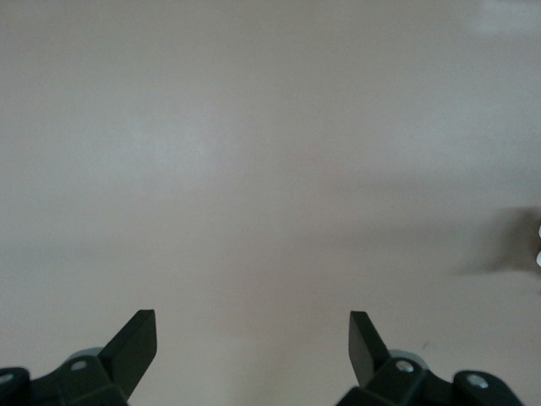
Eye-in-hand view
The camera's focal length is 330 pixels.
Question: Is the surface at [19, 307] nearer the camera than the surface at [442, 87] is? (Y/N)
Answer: N

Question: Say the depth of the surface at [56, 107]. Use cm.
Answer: 60.0 centimeters

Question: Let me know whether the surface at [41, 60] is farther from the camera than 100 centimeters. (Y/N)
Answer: N

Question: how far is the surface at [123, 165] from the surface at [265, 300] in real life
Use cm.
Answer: 36.9 centimeters

